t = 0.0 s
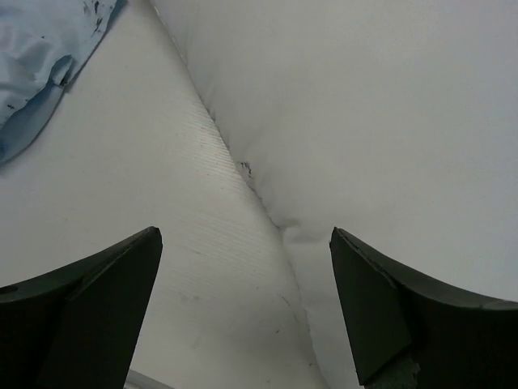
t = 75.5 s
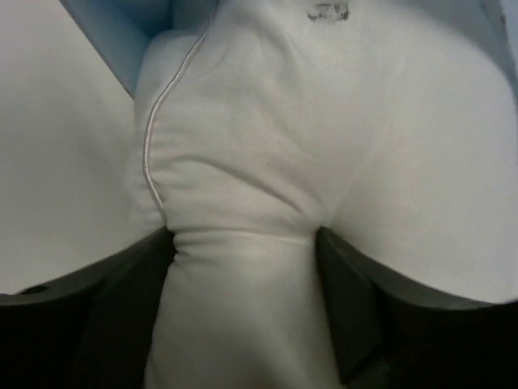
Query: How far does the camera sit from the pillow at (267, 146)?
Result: Around 13.8 centimeters.
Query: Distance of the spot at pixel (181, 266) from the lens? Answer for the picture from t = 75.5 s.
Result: Around 12.8 centimeters.
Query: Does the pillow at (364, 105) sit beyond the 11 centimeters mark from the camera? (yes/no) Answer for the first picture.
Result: Yes.
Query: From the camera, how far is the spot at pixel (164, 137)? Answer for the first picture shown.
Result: Around 38.6 centimeters.
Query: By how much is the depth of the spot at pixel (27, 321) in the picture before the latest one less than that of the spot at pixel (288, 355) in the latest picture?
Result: 5.1 centimeters.
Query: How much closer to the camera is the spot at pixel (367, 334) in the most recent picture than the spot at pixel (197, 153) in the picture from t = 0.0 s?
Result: 29.5 centimeters.
